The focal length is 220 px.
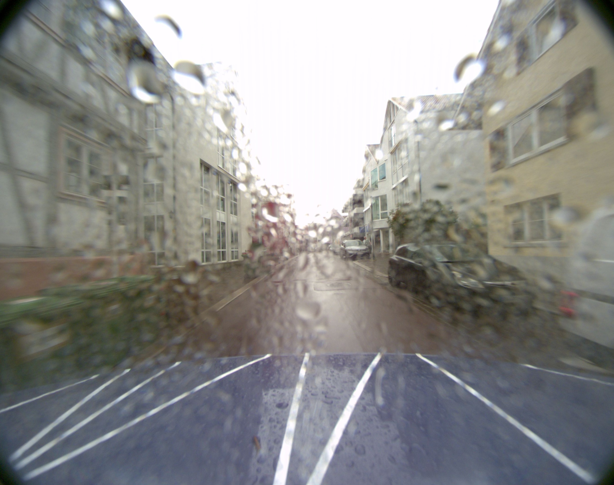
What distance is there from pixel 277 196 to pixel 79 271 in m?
32.6

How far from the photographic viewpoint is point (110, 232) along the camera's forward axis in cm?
456

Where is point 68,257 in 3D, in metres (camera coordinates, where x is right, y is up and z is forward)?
(-4.78, -0.25, 4.30)

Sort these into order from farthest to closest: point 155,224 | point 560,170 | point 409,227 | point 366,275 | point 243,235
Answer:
point 243,235 → point 409,227 → point 155,224 → point 366,275 → point 560,170

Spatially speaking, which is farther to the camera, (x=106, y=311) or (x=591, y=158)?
(x=591, y=158)

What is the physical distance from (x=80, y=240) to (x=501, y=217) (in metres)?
12.4

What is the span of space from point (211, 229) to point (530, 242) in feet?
47.3

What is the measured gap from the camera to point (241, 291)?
7.57 metres

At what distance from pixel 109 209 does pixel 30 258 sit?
1.40 meters

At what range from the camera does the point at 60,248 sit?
4.17m

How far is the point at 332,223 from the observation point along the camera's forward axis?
241ft

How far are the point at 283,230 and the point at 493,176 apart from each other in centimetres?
2845

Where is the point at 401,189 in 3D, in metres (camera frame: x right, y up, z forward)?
(8.75, 5.21, 20.24)

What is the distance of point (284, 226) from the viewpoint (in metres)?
35.8

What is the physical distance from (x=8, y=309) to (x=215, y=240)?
9.92 metres

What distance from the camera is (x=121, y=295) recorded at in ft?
9.44

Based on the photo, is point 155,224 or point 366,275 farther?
point 155,224

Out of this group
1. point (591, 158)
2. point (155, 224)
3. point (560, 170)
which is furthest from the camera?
point (155, 224)

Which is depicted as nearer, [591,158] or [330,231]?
[591,158]

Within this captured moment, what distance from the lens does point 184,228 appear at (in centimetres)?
1053

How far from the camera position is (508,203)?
24.8 feet

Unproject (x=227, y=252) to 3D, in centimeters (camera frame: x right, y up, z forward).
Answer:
(-548, -48, 1472)

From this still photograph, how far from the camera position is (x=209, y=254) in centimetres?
1297
